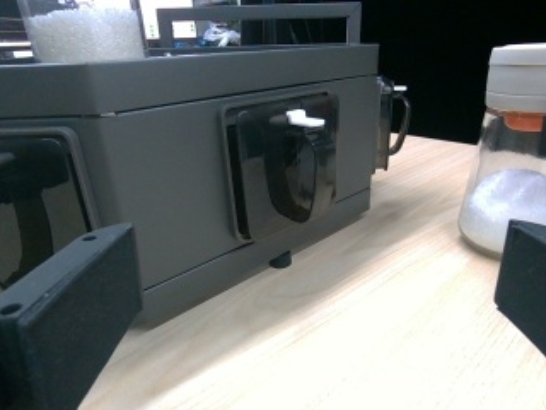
**camera to the jar at <524, 171> distance pls
[meters]**
Maybe 0.216 metres.

**Which is farther away in this picture, the point at <453, 263> or the tray at <164, 94>?**
the point at <453, 263>

**What's the z-distance of the point at <290, 110> from the camera (meters)?**
About 0.205 metres.

**In terms of distance to the camera, which is greater: the point at <458, 292> or the point at <149, 369>?**
Farther: the point at <458, 292>

